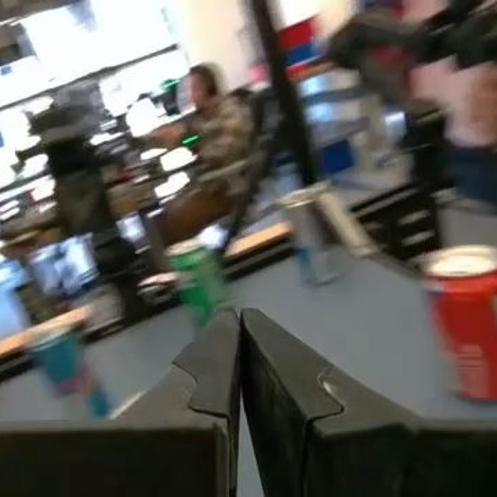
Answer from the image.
is the robot's gripper to the right of the red can at (470, 278)?
No

Name the horizontal side of the blue-tabbed can at (55, 345), as seen in the picture, where the gripper is.
Right

Will moving the gripper forward by 20 centimetres undershoot the blue-tabbed can at (55, 345) at the fingertips?
Yes

With the blue-tabbed can at (55, 345) as the destination, does the red can at (470, 278) travel closer to the camera or farther from the camera?
Farther

